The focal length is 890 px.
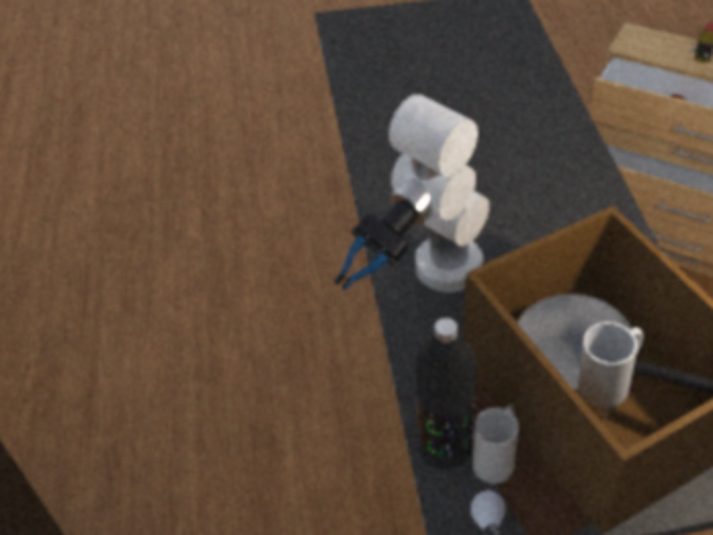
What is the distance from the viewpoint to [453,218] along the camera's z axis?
1.549 meters

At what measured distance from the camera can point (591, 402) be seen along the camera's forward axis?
1.348 meters

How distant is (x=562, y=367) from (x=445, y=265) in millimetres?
294

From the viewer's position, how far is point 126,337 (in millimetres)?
2869

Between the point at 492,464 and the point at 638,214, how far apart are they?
0.701m

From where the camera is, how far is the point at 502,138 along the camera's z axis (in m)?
1.982

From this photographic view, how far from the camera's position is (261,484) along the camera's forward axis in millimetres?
2476

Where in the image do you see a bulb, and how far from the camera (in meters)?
[488, 517], 1.320 meters

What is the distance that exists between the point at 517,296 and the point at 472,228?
0.519ft

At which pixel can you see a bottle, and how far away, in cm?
(445, 398), 128.2 cm

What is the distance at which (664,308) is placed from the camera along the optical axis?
145.3cm

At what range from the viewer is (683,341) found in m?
1.440

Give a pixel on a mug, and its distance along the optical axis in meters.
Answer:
(494, 458), 1.348 meters

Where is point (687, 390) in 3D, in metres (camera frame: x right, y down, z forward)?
(0.568, 0.212, 1.485)

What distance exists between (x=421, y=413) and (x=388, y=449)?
1.203 metres

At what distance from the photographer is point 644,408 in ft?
4.825

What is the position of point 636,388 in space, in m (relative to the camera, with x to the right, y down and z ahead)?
(0.482, 0.209, 1.500)
